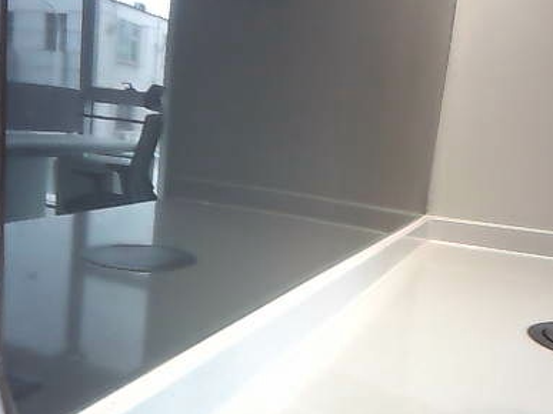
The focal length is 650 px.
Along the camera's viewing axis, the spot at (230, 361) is 48 cm out.
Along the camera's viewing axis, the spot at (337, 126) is 71 cm out.
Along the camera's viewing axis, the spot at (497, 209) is 129 cm out.
